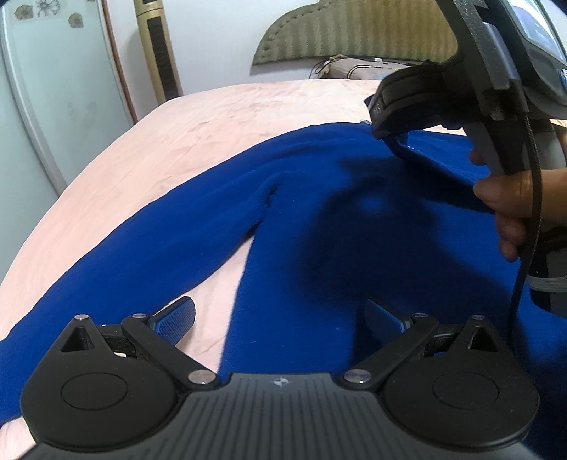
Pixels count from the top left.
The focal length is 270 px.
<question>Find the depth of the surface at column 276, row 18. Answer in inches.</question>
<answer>40.5 in</answer>
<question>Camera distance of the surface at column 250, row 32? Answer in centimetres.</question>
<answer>106.8 cm</answer>
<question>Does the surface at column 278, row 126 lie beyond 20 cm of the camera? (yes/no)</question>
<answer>yes</answer>
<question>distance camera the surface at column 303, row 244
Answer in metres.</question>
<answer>0.187 m</answer>
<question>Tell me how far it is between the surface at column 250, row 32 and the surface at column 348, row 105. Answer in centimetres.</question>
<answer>106.9 cm</answer>
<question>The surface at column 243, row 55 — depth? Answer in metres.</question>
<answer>1.154 m</answer>
